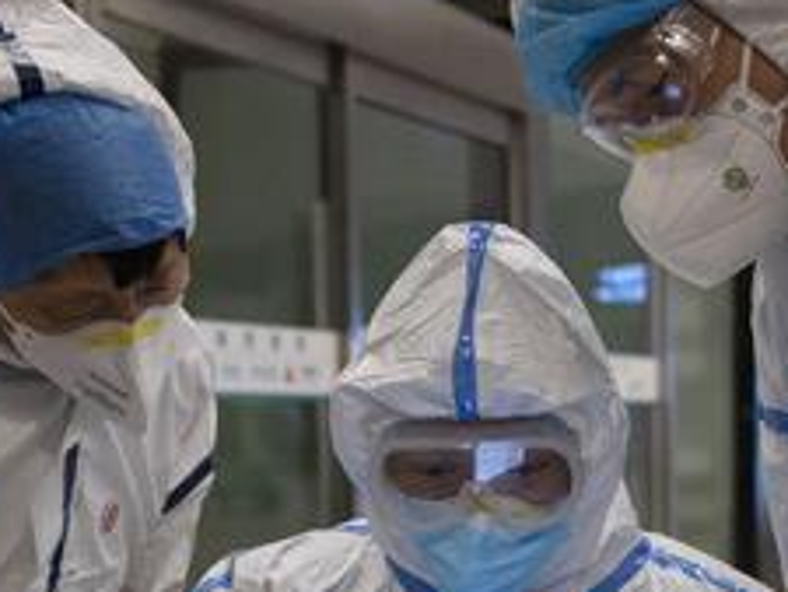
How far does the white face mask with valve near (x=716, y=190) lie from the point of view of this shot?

1.74 m

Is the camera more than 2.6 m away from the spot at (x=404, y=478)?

No

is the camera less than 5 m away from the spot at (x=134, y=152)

Yes

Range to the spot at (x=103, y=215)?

1.92 m

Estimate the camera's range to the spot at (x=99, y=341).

2.01 m

